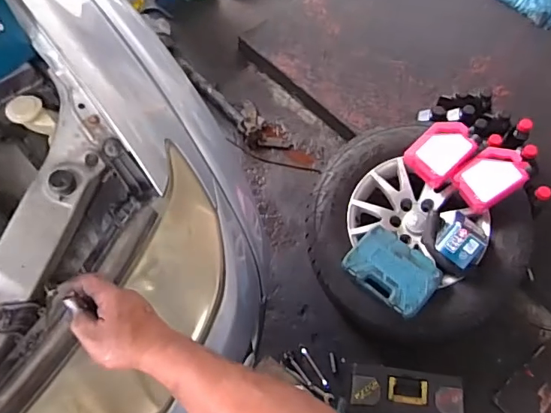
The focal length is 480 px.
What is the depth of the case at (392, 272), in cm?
152.9
